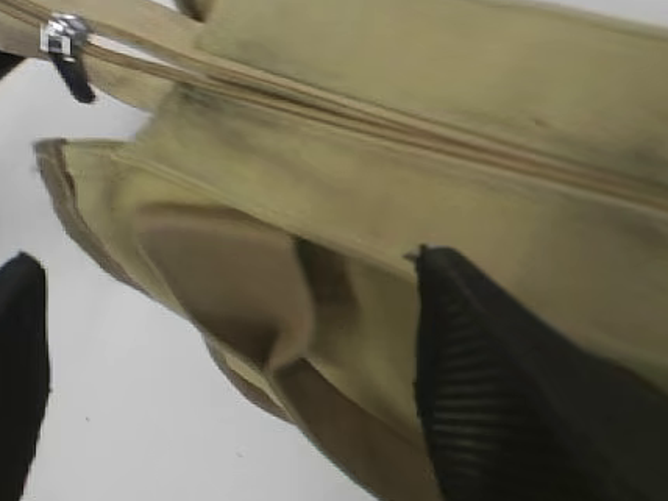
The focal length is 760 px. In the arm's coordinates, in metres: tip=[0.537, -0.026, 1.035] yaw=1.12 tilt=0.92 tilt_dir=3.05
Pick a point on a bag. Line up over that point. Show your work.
Bag: at (348, 119)
Going straight down, the gripper lands at: (472, 425)
Error right in the picture ≈ 0.004 m
Error up in the picture ≈ 0.063 m
Picture right, in the arm's axes = (cos(yaw), sin(yaw)) = (cos(1.12), sin(1.12)) = (0.436, 0.900)
Picture up, in the arm's axes = (-sin(yaw), cos(yaw)) = (-0.900, 0.436)
Move = error right × picture right + error up × picture up = 0.004 × (0.436, 0.900) + 0.063 × (-0.900, 0.436) = (-0.055, 0.031) m
Target = tip + move = (0.537, -0.026) + (-0.055, 0.031) = (0.482, 0.005) m
Length of the move = √((-0.055)² + 0.031²) = 0.063 m
Already lined up (within 0.02 m)? 0.063 ≥ 0.02, so no
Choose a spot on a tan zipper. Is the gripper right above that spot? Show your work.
Tan zipper: at (286, 95)
Going straight down, the gripper lands at: (472, 425)
Error right in the picture ≈ -0.012 m
Error up in the picture ≈ 0.074 m
Picture right, in the arm's axes = (cos(yaw), sin(yaw)) = (cos(1.12), sin(1.12)) = (0.436, 0.900)
Picture up, in the arm's axes = (-sin(yaw), cos(yaw)) = (-0.900, 0.436)
Move = error right × picture right + error up × picture up = -0.012 × (0.436, 0.900) + 0.074 × (-0.900, 0.436) = (-0.072, 0.021) m
Target = tip + move = (0.537, -0.026) + (-0.072, 0.021) = (0.465, -0.005) m
Length of the move = √((-0.072)² + 0.021²) = 0.075 m
Lined up (within 0.02 m)? 0.075 ≥ 0.02, so no
